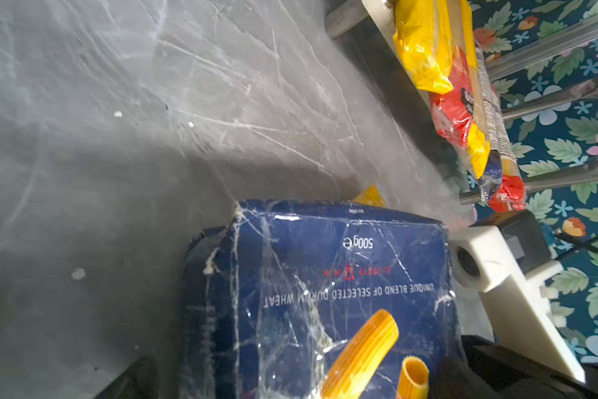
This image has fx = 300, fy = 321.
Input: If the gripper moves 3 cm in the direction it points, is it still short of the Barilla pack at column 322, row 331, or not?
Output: No
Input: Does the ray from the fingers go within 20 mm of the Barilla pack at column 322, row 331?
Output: Yes
